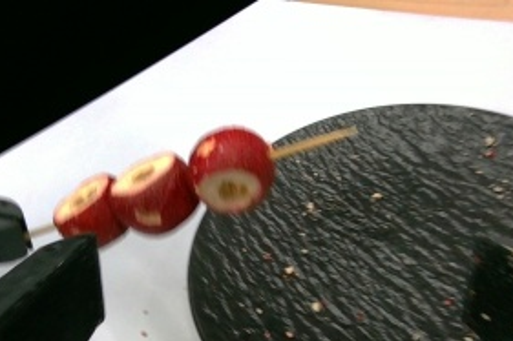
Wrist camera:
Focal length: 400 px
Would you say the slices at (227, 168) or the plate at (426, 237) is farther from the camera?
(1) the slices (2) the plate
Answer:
2
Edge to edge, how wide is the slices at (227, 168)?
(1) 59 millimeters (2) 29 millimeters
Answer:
2
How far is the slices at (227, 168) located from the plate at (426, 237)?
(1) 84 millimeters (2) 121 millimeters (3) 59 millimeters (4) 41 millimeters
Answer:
2
